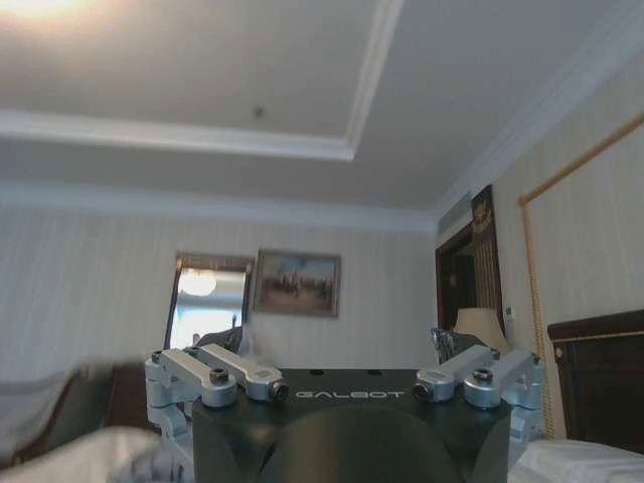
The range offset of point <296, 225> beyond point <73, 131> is 100 cm.
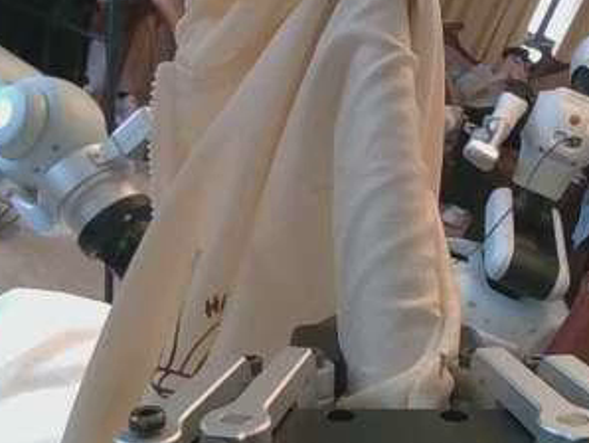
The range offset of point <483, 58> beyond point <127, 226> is 425 cm.
